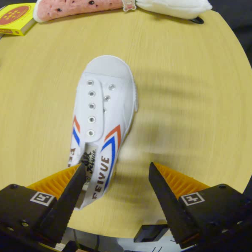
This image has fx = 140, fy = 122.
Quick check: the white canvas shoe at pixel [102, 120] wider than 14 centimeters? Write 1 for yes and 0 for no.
0

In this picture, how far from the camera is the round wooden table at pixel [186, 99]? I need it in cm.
20.8 centimeters.

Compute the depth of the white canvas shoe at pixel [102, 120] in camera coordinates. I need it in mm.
161 millimeters.

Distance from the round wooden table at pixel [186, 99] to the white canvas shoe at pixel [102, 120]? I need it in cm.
14.1 centimeters.

